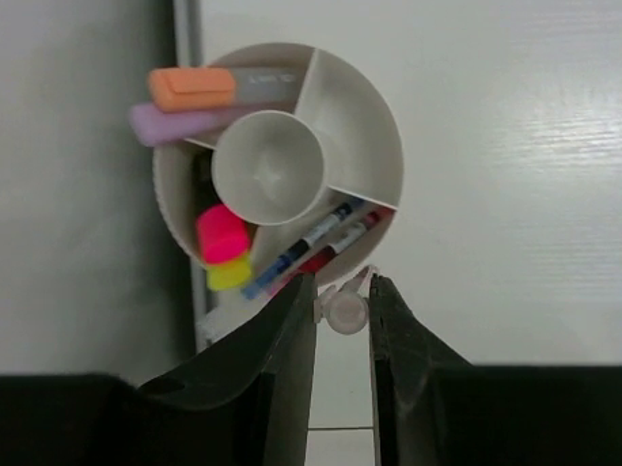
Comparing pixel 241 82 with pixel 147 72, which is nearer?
pixel 241 82

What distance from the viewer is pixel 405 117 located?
0.390 meters

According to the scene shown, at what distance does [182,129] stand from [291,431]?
0.233 m

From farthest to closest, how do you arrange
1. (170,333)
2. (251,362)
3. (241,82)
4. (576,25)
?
(170,333) → (576,25) → (241,82) → (251,362)

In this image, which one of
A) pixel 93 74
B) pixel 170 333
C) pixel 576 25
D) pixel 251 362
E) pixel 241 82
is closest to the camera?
pixel 251 362

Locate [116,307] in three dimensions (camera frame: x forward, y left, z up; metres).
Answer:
(0.449, 0.157, -0.060)

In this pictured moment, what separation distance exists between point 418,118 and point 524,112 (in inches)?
3.07

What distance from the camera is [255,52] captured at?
0.313m

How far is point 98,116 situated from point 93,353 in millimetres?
183

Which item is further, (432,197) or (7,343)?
(432,197)

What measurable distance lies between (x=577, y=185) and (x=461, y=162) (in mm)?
88

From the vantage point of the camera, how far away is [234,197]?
0.297 m

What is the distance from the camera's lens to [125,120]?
46.8 centimetres

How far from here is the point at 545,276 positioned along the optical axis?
0.384 meters

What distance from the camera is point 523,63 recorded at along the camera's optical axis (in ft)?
1.223

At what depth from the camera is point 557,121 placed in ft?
1.223

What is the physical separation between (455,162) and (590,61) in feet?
0.398

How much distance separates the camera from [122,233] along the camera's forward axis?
461mm

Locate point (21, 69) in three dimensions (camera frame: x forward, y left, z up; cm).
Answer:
(35.1, 18.2, 10.3)

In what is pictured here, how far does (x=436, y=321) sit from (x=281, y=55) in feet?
0.730

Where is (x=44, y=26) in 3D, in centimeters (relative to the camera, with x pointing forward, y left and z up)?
(37.2, 17.9, 13.9)

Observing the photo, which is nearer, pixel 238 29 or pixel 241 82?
pixel 241 82

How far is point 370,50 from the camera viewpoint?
1.278 feet
